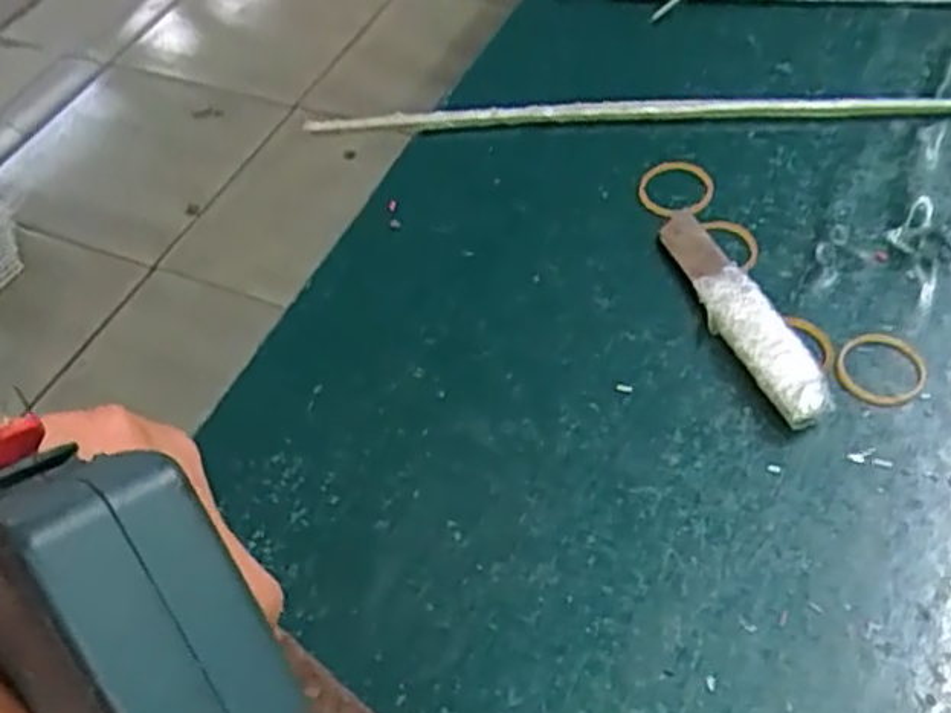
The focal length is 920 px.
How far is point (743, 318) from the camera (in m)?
0.31
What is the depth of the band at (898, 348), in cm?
30.2
